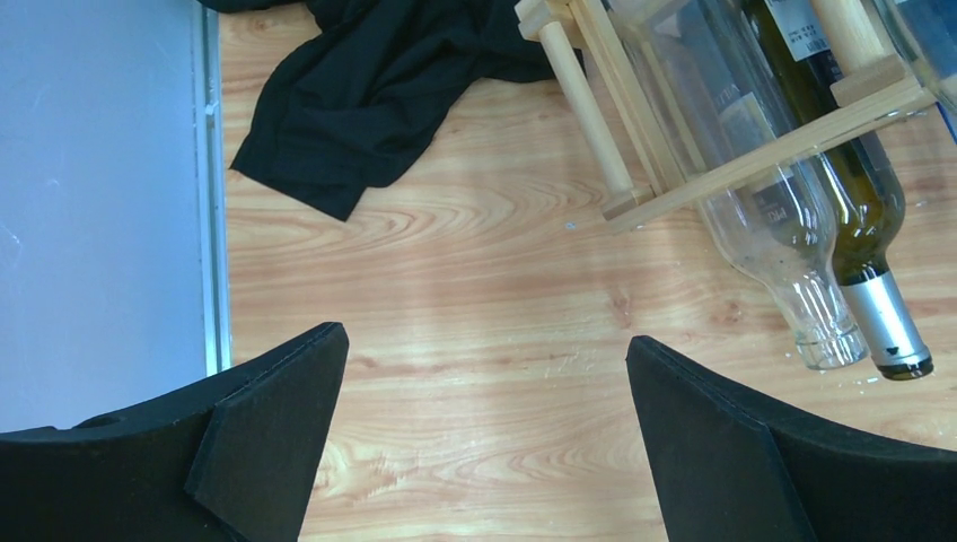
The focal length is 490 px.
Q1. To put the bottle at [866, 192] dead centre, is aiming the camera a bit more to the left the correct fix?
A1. No

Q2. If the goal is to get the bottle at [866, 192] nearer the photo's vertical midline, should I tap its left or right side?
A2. Right

